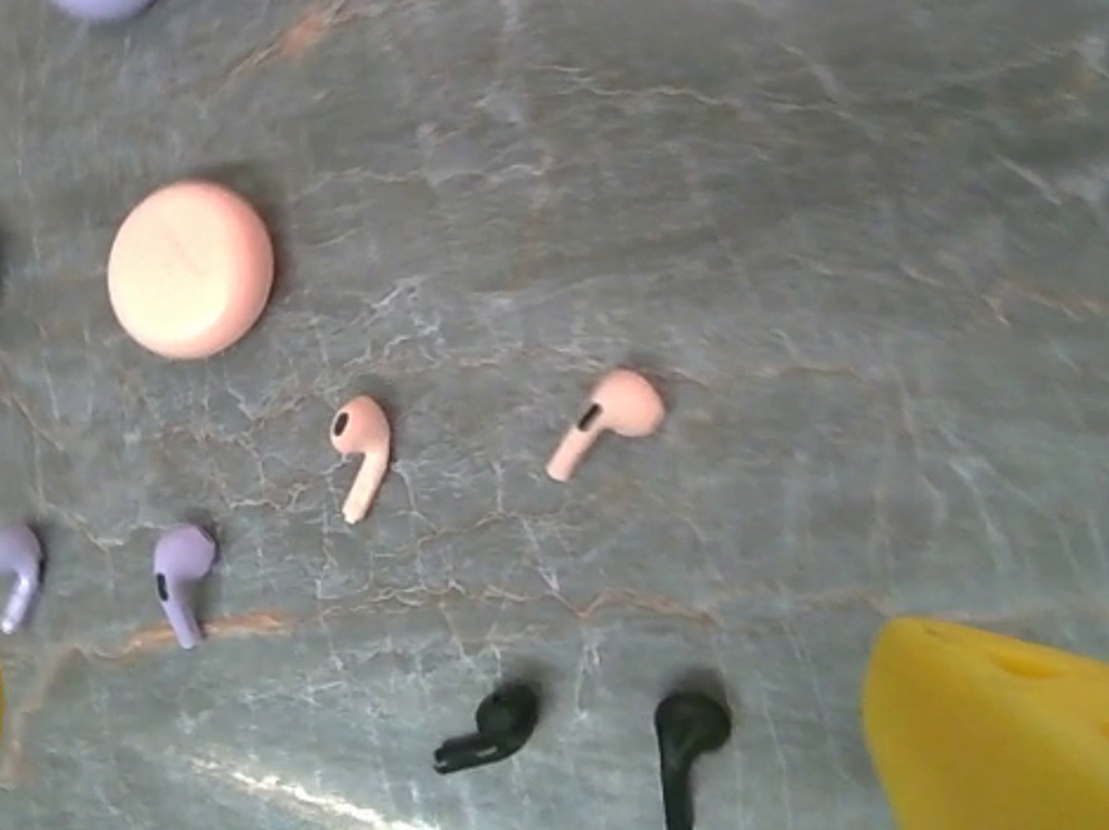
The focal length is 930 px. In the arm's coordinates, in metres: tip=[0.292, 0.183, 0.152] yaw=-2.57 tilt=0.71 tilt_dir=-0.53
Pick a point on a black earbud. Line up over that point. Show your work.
Black earbud: at (508, 710)
Spot straight below the gripper: (642, 549)
Offset right in the picture ≈ -0.032 m
Offset up in the picture ≈ -0.037 m
Picture right, in the arm's axes = (cos(yaw), sin(yaw)) = (cos(-2.57), sin(-2.57)) = (-0.841, -0.541)
Picture up, in the arm's axes = (-sin(yaw), cos(yaw)) = (0.541, -0.841)
Move = offset right × picture right + offset up × picture up = -0.032 × (-0.841, -0.541) + (-0.037) × (0.541, -0.841) = (0.007, 0.048) m
Goal = tip + move = (0.292, 0.183) + (0.007, 0.048) = (0.299, 0.231) m
Length of the move = √(0.007² + 0.048²) = 0.049 m
Lined up before the move (within 0.02 m)? 0.049 ≥ 0.02, so no
